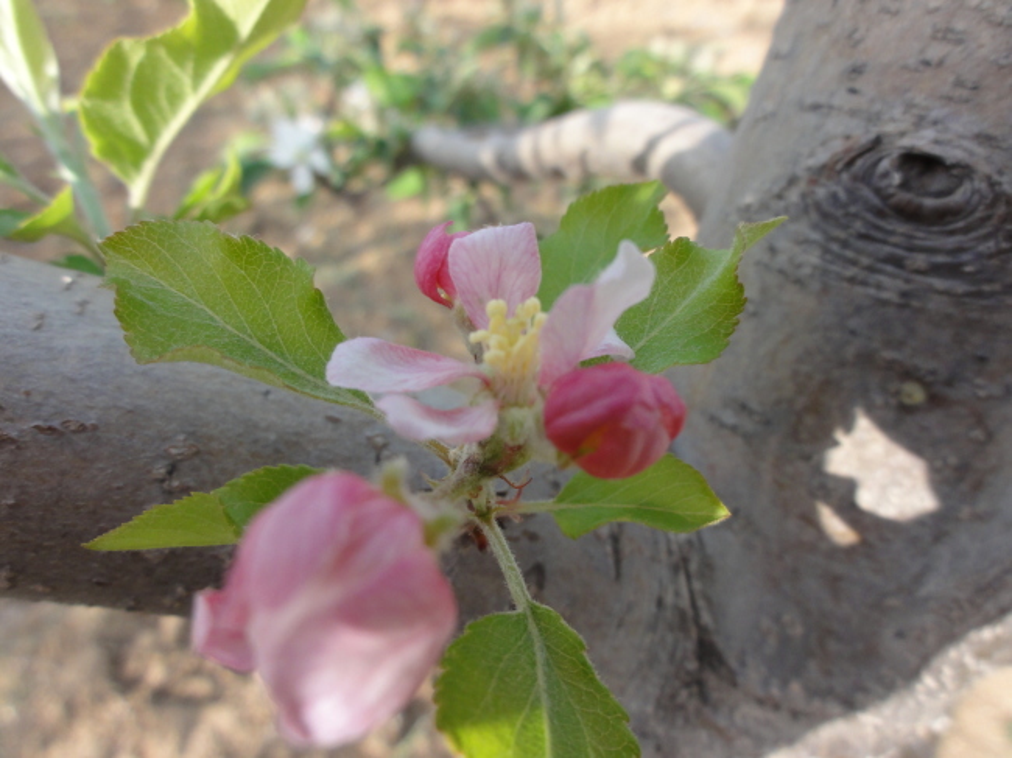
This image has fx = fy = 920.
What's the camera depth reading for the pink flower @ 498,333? Around 10.0 centimeters.
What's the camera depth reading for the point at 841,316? Around 13.7 centimeters.
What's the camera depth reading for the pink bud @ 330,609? Around 7.0 centimeters.
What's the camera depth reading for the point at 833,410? Around 14.5 centimeters.
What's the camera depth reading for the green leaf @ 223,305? Around 10.9 centimeters.
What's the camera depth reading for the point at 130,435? Around 11.4 centimeters.
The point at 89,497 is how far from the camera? Looks like 11.2 centimeters.
